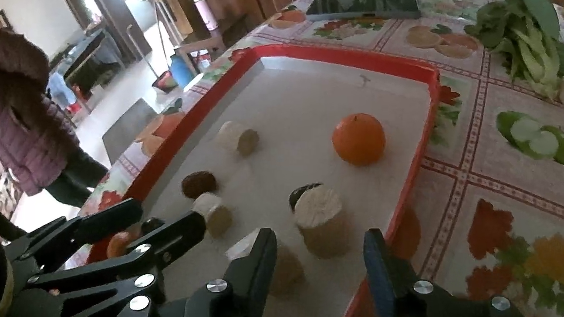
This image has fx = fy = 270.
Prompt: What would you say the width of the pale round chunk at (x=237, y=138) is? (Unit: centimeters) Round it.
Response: 2 cm

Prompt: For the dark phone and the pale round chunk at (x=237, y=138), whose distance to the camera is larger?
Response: the dark phone

